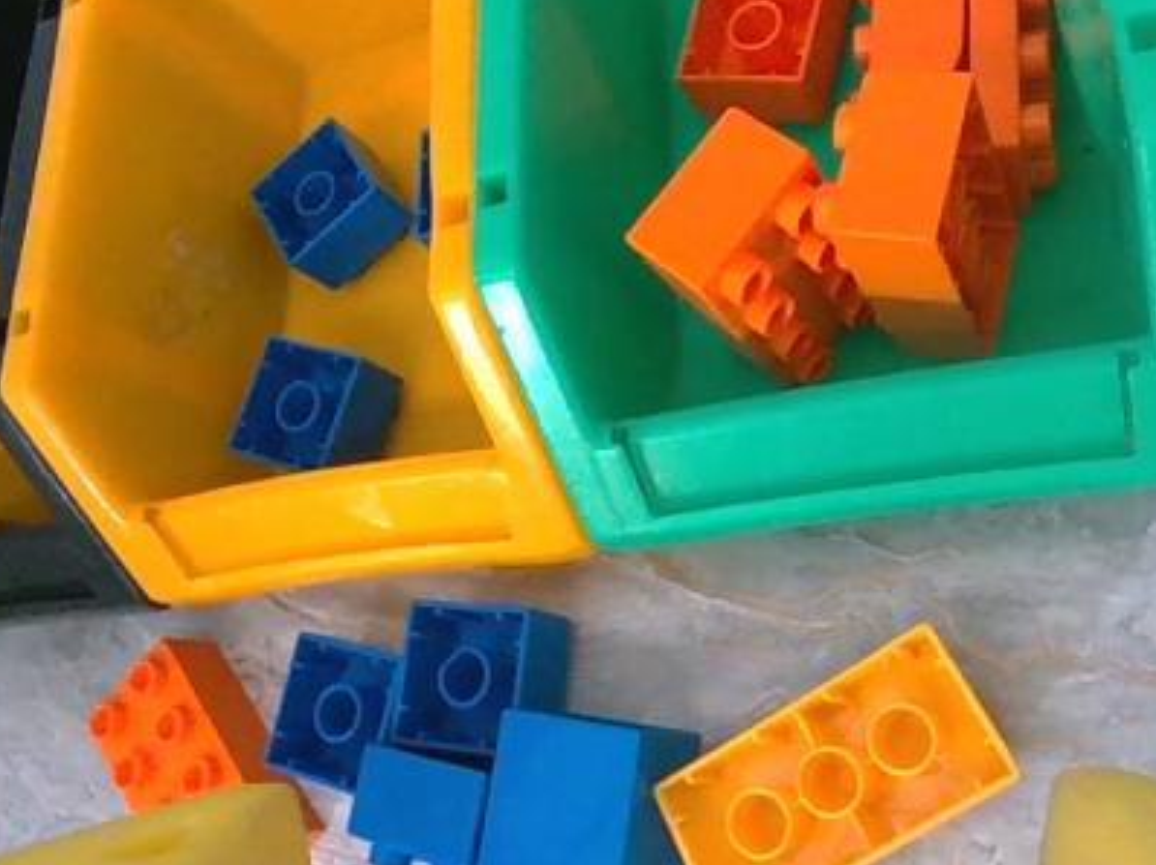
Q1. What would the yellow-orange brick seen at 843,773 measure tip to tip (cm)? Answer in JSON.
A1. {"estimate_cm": 6.4}

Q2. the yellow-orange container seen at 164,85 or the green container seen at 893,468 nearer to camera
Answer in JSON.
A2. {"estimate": "green container"}

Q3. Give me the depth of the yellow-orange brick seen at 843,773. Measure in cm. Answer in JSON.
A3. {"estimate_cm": 21.6}

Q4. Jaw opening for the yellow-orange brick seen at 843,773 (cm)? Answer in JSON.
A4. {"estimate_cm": 3.2}

